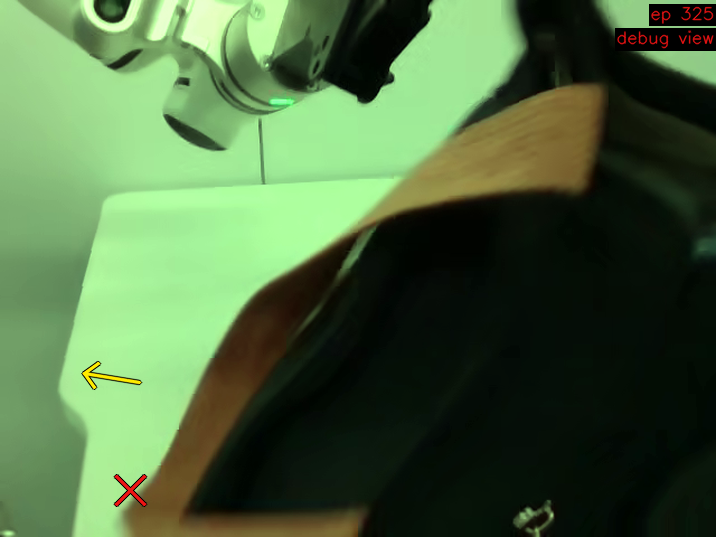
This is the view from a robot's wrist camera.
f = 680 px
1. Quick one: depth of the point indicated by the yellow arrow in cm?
50 centimetres.
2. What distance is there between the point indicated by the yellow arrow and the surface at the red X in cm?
13 centimetres.
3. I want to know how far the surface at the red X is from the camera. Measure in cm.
40 centimetres.
